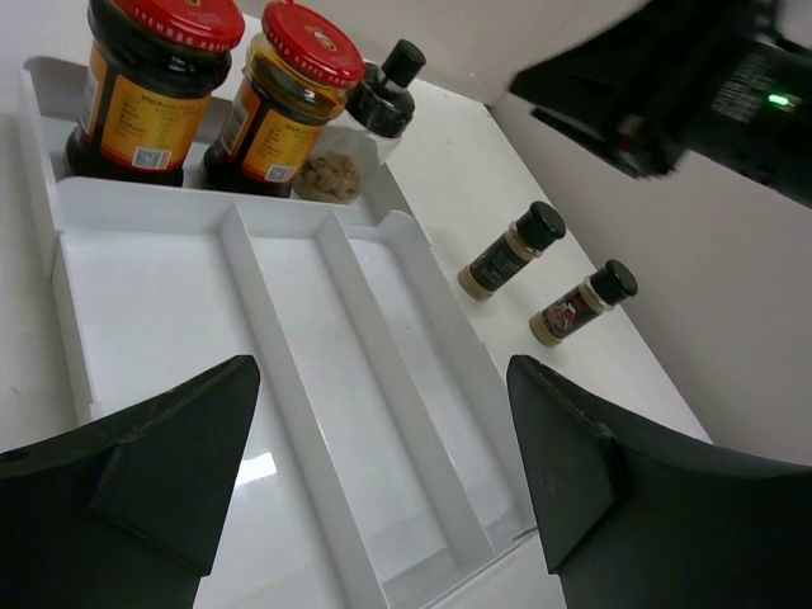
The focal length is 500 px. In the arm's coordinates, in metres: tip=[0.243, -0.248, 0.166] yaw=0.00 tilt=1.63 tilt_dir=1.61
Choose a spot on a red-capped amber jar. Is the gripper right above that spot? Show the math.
Red-capped amber jar: at (159, 56)
Where the gripper would land: (215, 521)
Offset right in the image ≈ -0.108 m
Offset up in the image ≈ 0.152 m
Image right, in the arm's axes = (cos(yaw), sin(yaw)) = (cos(0.00), sin(0.00)) = (1.000, 0.000)
Image up, in the arm's axes = (-sin(yaw), cos(yaw)) = (0.000, 1.000)
Move = offset right × image right + offset up × image up = -0.108 × (1.000, 0.000) + 0.152 × (0.000, 1.000) = (-0.108, 0.152) m
Target = tip + move = (0.243, -0.248) + (-0.108, 0.152) = (0.135, -0.096) m
Distance to move = √((-0.108)² + 0.152²) = 0.186 m
Lined up (within 0.02 m)? 0.186 ≥ 0.02, so no
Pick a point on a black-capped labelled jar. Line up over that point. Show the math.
Black-capped labelled jar: at (613, 284)
Where the gripper would land: (215, 521)
Offset right in the image ≈ 0.278 m
Offset up in the image ≈ 0.242 m
Image right, in the arm's axes = (cos(yaw), sin(yaw)) = (cos(0.00), sin(0.00)) = (1.000, 0.000)
Image up, in the arm's axes = (-sin(yaw), cos(yaw)) = (0.000, 1.000)
Move = offset right × image right + offset up × image up = 0.278 × (1.000, 0.000) + 0.242 × (0.000, 1.000) = (0.278, 0.242) m
Target = tip + move = (0.243, -0.248) + (0.278, 0.242) = (0.521, -0.006) m
Distance to move = √(0.278² + 0.242²) = 0.369 m
Lined up to begin with (within 0.02 m)? 0.369 ≥ 0.02, so no
